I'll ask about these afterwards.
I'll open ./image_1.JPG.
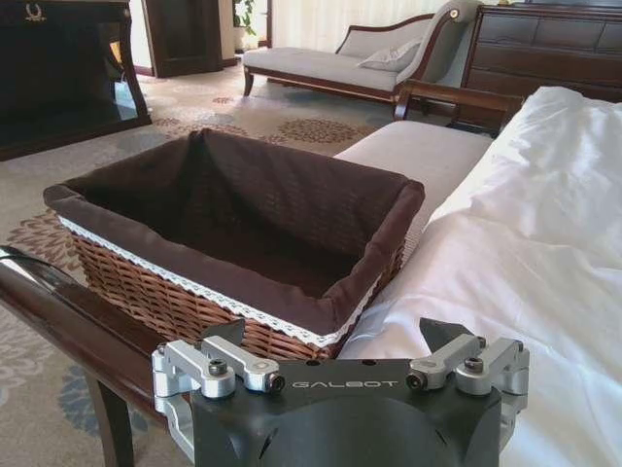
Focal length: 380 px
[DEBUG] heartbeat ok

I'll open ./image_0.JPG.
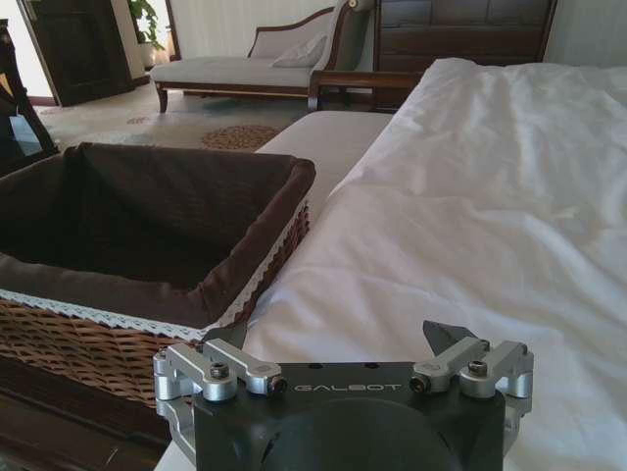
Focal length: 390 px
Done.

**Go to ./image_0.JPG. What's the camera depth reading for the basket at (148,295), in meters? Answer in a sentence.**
I'd estimate 0.32 m.

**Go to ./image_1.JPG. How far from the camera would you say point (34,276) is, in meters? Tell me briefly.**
Roughly 0.46 m from the viewpoint.

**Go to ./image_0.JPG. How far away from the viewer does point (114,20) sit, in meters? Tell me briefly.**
Estimated at 3.76 m.

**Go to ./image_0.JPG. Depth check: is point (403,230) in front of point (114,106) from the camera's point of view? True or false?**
True

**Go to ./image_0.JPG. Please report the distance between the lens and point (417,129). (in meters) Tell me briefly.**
Estimated at 0.73 m.

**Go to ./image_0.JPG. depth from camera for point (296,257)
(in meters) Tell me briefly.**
0.39 m, roughly.

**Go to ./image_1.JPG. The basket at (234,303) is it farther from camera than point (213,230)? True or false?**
False

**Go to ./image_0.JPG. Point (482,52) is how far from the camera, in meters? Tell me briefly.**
About 2.57 m.

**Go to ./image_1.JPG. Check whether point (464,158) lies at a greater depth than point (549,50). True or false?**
False

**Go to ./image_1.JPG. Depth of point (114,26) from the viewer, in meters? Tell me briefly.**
2.39 m or so.

